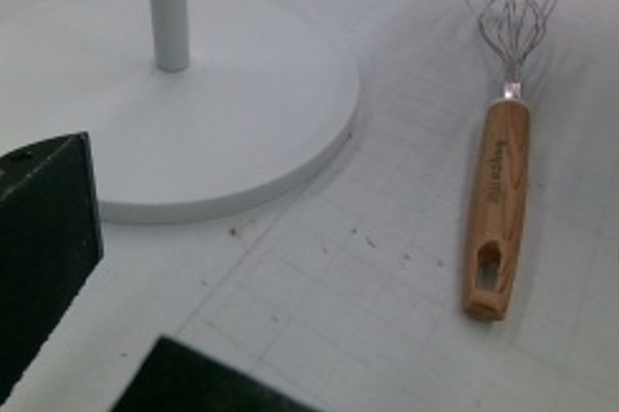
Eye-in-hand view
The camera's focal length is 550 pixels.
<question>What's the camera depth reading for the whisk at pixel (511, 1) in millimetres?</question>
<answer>429 mm.</answer>
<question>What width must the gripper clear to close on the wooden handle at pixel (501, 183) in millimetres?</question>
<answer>22 mm.</answer>
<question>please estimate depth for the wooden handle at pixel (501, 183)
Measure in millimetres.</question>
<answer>244 mm.</answer>
